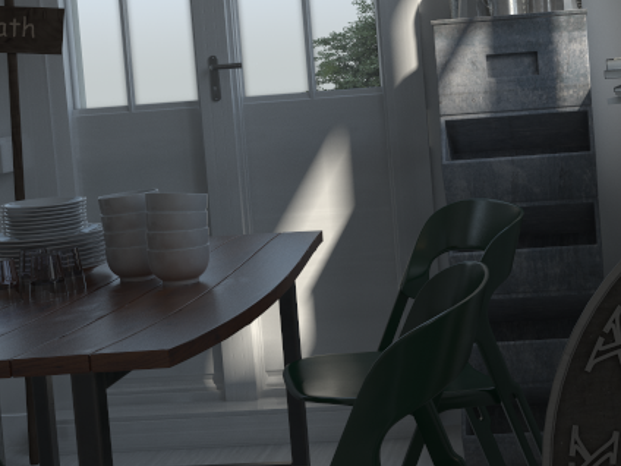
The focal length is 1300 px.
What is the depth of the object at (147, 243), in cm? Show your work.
Edge pixels: (105, 239), (210, 239)
Actual size ~ 24.7 cm
Size in pixels = 210 - 105 = 105 px
Depth = focal length * actual size / size in pixels = 1300 * 24.7 / 105 = 305.8 cm
